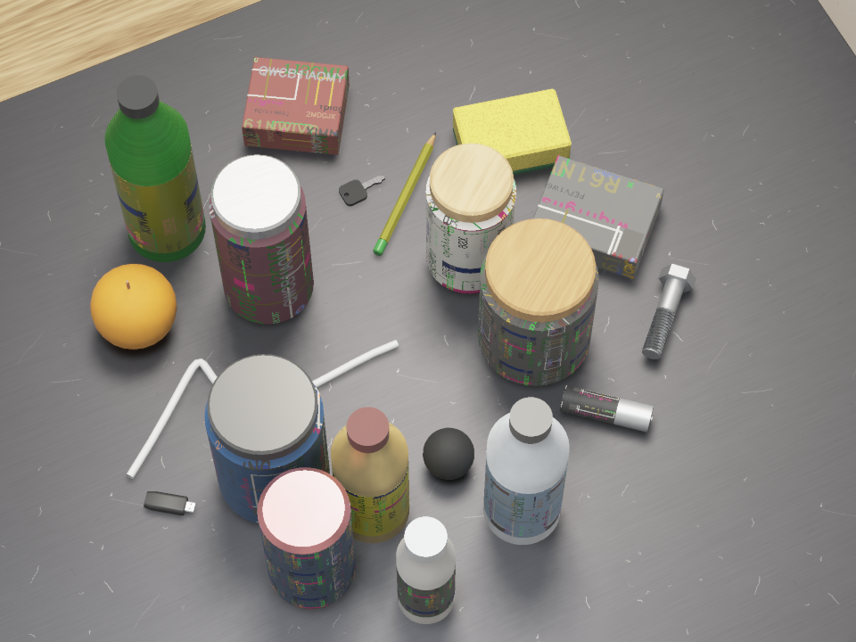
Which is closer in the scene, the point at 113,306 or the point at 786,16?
the point at 113,306

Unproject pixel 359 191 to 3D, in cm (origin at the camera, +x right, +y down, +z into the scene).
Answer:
(-5.6, -10.7, 178.9)

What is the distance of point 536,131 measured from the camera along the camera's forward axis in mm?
1781

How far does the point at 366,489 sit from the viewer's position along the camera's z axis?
5.109 ft

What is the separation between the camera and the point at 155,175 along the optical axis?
164.3 cm

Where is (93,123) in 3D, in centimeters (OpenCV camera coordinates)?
(-28.1, -16.6, 182.3)

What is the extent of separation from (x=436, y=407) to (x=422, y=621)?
0.586 ft

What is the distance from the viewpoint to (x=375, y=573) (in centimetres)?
164.1

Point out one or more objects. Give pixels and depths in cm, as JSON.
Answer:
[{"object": "bottle", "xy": [525, 473], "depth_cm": 154.0}, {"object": "plug", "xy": [168, 503], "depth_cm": 165.9}]

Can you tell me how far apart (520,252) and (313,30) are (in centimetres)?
35.2

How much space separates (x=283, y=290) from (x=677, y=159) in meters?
0.359

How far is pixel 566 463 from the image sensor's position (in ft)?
5.120

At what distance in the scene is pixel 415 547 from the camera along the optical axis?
151.8 cm

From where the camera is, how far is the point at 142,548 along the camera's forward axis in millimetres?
1651

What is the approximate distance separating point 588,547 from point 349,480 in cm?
20.9

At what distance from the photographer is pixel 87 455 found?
5.532 ft

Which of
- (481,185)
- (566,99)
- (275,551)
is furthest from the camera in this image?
(566,99)

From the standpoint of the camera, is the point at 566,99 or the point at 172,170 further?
the point at 566,99
